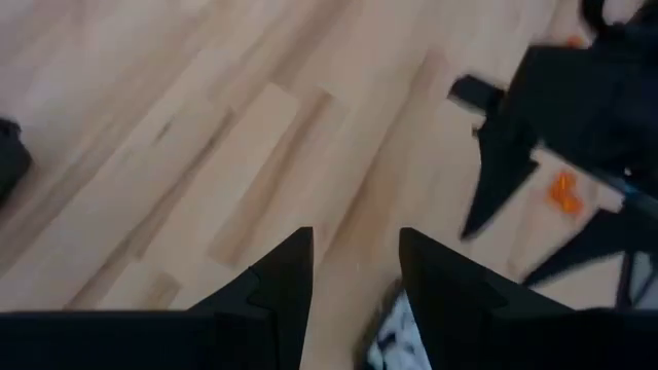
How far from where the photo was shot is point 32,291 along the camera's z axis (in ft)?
0.812

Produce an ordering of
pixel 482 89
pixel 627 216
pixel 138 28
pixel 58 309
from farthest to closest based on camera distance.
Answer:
pixel 138 28, pixel 58 309, pixel 482 89, pixel 627 216

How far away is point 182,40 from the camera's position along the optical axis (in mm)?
324

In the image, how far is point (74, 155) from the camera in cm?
27.6

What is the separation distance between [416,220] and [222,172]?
0.199 meters

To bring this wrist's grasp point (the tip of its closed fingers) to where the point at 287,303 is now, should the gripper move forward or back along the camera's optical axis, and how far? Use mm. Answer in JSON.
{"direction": "back", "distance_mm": 41}

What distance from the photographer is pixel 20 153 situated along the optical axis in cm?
24.0

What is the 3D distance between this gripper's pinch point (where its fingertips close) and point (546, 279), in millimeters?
148

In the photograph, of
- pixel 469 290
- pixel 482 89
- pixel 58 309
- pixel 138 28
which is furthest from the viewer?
pixel 138 28

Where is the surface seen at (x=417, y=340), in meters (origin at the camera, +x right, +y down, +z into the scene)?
(0.081, 0.143, 0.312)

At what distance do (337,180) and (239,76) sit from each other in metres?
0.143

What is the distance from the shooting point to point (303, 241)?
0.094 metres

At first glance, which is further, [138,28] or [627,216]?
[138,28]

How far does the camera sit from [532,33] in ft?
1.509

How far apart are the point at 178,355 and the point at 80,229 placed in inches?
11.62

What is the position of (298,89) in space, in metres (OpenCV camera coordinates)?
(-0.034, -0.102, 0.345)

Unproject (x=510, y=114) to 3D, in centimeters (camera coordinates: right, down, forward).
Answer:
(10.6, -4.4, 19.6)

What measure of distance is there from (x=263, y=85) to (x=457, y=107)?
22.5cm

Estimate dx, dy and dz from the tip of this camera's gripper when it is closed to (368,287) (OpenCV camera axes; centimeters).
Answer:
(2.5, 7.5, 20.7)

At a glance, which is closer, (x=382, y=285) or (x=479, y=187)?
(x=479, y=187)

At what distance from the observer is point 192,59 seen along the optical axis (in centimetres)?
32.3

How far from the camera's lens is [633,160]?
16.3 centimetres

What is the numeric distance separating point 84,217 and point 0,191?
54 mm

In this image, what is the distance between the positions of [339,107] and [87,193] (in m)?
0.242

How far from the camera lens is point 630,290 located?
39.5cm

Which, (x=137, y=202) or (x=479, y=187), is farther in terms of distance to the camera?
(x=137, y=202)

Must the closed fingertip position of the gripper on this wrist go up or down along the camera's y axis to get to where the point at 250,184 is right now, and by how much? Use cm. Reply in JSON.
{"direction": "up", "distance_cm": 2.3}
